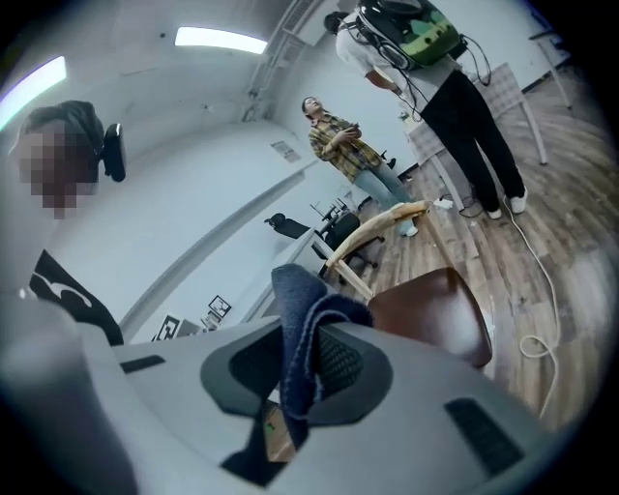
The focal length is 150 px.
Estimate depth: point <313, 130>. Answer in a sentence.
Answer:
That's 1.13 m.
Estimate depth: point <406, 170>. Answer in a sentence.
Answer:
That's 2.33 m.
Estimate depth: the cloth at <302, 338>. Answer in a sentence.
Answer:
That's 0.08 m.
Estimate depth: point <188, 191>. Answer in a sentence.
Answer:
That's 1.41 m.
